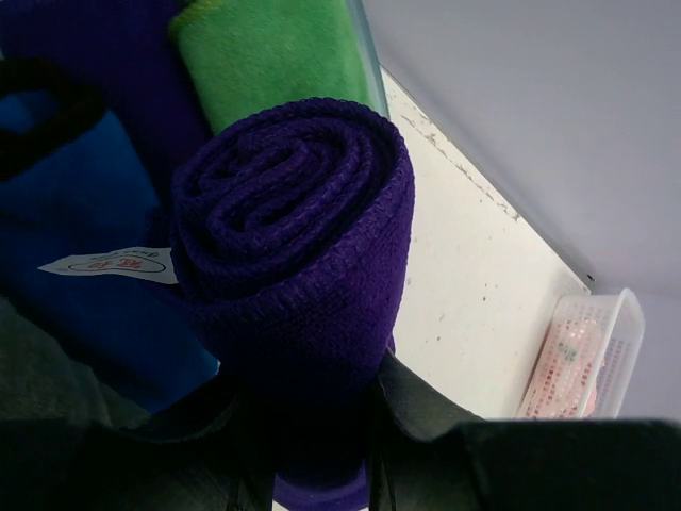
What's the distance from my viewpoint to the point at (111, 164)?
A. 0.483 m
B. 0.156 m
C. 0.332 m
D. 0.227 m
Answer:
B.
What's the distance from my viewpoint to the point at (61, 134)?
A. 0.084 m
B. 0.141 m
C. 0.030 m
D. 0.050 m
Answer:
B.
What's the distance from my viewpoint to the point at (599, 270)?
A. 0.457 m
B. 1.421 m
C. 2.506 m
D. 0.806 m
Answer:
D.
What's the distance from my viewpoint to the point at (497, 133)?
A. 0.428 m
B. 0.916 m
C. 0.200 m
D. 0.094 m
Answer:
A.
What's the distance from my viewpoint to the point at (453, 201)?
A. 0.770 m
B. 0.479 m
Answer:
B.
